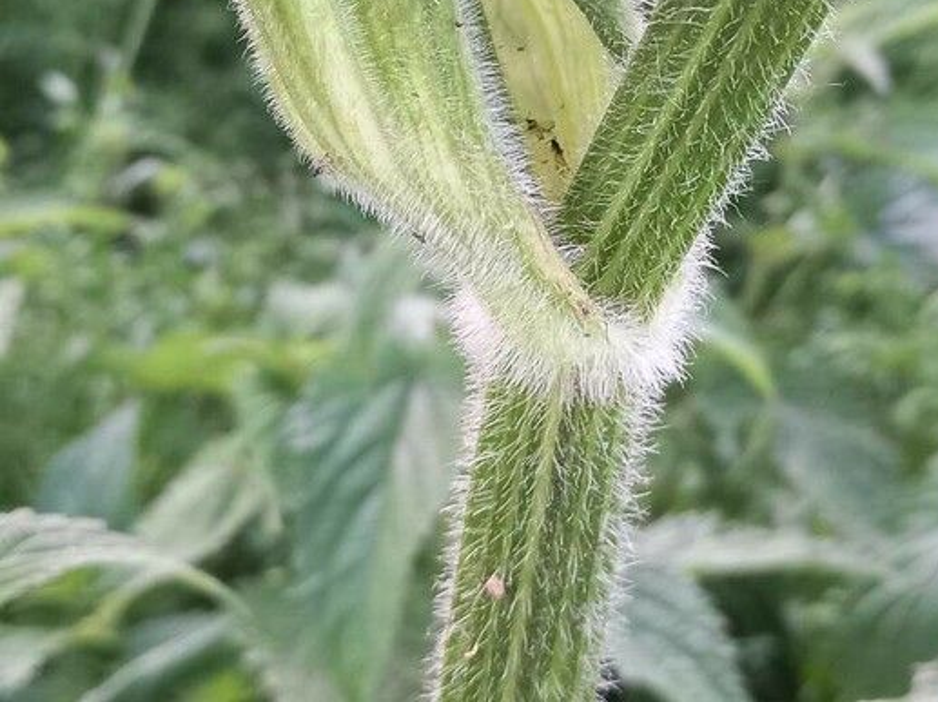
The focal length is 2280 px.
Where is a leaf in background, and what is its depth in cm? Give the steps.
Pixel: (365, 514)
Opposite edges: (347, 692), (387, 383)
Size in the image = √((387 − 347)² + (692 − 383)²) = 312 px
True size ≈ 6.5 cm
Depth = focal length × true size / size in the image = 2280 × 6.5 / 312 = 47.5 cm
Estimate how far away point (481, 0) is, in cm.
40.0
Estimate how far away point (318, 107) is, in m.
0.368
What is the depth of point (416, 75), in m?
0.368
